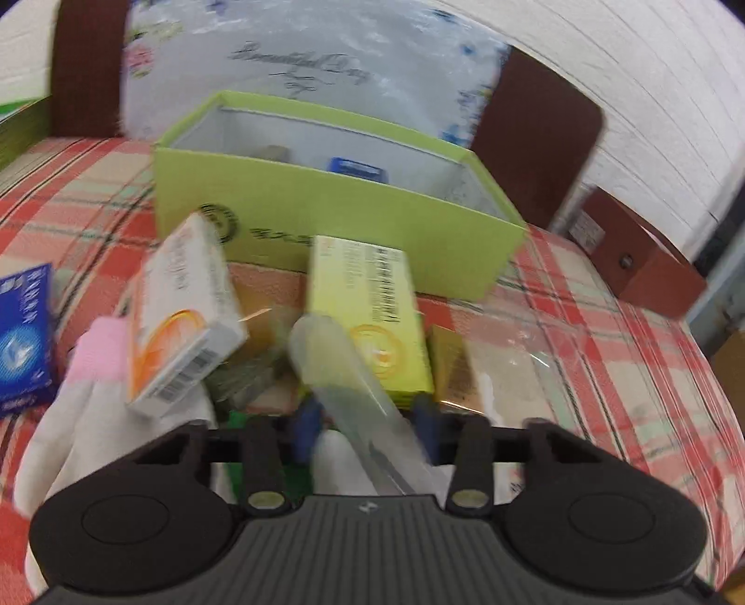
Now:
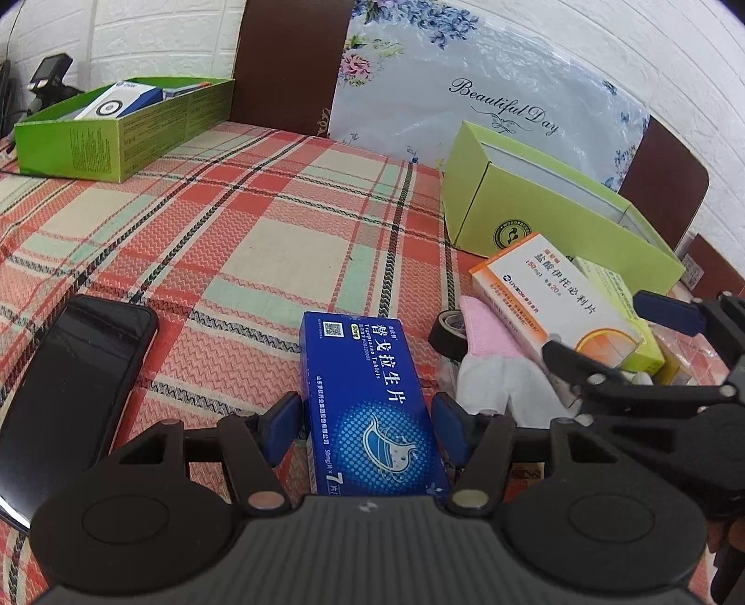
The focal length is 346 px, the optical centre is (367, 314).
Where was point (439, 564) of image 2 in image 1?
on the gripper
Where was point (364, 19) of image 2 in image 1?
[145, 6]
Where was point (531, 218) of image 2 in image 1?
[229, 199]
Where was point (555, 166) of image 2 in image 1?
[344, 119]
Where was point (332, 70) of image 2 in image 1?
[120, 66]
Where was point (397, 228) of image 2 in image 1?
[110, 239]
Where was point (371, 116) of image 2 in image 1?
[159, 105]
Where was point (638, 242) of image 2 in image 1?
[419, 201]
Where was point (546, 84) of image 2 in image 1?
[351, 26]
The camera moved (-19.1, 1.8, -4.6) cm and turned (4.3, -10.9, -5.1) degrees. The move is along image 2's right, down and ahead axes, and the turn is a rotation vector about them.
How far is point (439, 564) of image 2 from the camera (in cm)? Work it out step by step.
Same point in image 1: it moves with the camera, so can't triangulate
Depth by eye ≈ 4.3 cm
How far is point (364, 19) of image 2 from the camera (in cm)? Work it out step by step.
Same point in image 1: (145, 6)
Lens distortion: too large to triangulate
Depth by eye ≈ 34.9 cm
